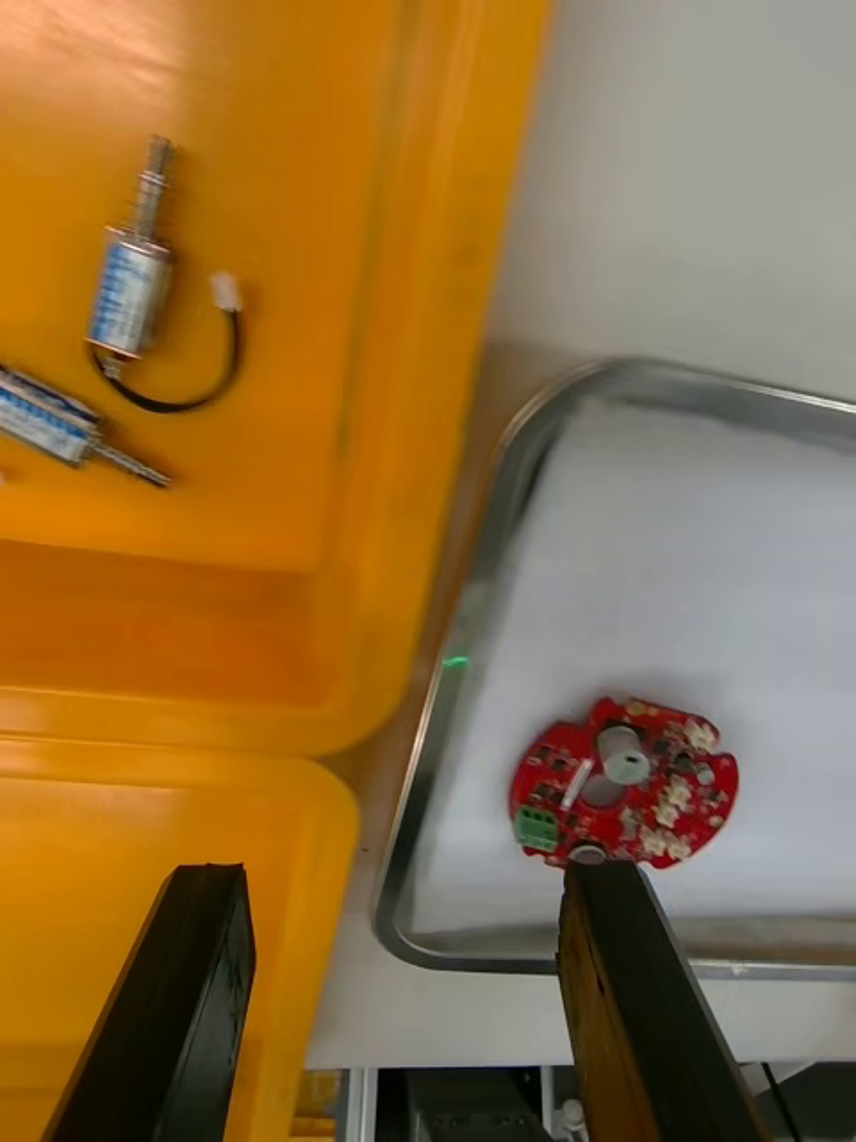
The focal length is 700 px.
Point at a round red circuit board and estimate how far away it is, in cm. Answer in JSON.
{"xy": [632, 778], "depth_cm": 25.8}
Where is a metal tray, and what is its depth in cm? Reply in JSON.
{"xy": [534, 430], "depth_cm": 19.2}
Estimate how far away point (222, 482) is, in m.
0.218
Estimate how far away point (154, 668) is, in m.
0.182
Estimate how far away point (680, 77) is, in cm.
18.5
